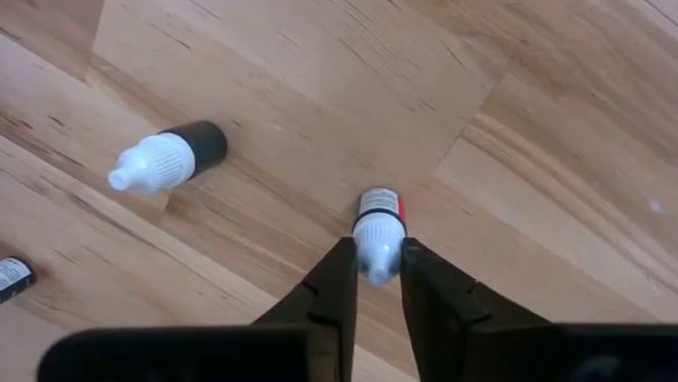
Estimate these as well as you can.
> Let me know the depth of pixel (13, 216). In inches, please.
6.8
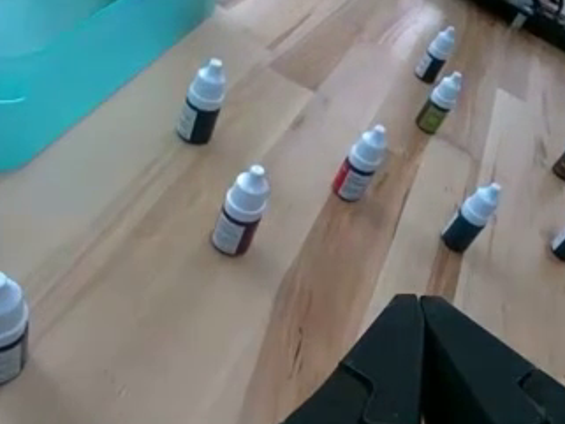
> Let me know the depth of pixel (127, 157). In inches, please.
11.8
